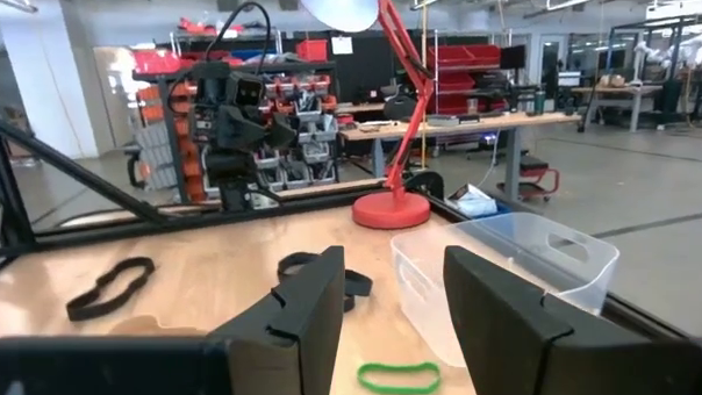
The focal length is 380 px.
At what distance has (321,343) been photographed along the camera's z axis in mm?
74

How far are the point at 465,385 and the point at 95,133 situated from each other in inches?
248.69

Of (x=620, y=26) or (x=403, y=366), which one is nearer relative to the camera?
(x=403, y=366)

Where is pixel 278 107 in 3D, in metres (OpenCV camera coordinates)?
(-0.440, -0.548, 2.284)

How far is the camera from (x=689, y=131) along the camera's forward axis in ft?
17.005

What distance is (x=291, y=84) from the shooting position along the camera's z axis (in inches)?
87.94

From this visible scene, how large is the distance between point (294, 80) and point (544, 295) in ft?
7.618

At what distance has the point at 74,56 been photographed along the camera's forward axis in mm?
5051

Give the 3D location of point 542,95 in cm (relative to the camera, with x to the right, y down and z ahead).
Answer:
(149.8, -79.6, 289.6)

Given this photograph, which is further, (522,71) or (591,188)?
(522,71)

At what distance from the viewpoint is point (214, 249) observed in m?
0.614

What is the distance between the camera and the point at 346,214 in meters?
0.740

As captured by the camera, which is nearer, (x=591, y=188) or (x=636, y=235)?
(x=636, y=235)

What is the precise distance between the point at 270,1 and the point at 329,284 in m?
5.586

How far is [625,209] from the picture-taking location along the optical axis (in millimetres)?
2817

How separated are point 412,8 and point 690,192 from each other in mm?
4028

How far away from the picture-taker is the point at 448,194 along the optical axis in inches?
130.54
